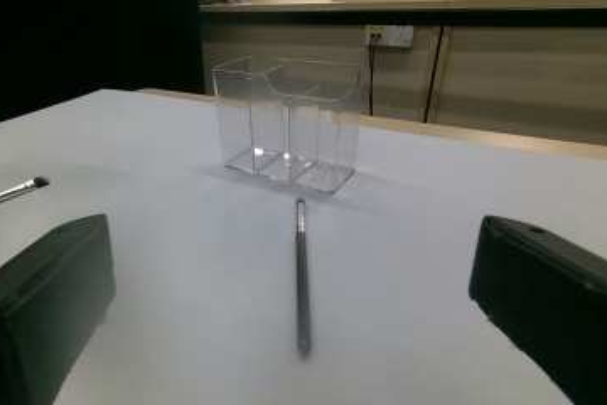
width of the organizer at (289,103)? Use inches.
5.1 inches
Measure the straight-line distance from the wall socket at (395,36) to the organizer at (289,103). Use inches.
50.2 inches
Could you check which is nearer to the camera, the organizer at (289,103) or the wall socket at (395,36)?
The organizer
